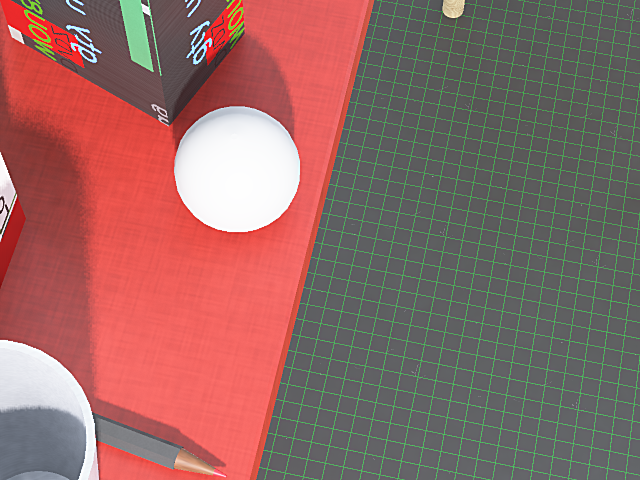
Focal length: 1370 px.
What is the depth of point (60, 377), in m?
0.486
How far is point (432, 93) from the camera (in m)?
1.770
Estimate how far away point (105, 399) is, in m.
0.597
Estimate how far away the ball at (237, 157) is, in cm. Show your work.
True size ~ 5.5 cm
Edges: (237, 106), (237, 231)
Apparent size = 231 - 106 = 125 px
Depth = focal length * true size / apparent size = 1370 * 5.5 / 125 = 60.3 cm
